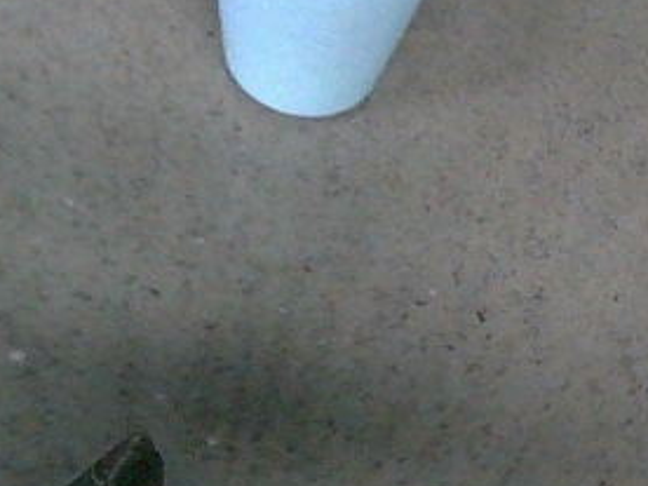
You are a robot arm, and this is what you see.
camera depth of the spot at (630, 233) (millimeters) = 343
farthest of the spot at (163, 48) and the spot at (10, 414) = spot at (163, 48)
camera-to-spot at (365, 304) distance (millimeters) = 310
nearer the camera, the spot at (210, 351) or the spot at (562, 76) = spot at (210, 351)
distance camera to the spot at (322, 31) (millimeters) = 293
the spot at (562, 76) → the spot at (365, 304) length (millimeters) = 141
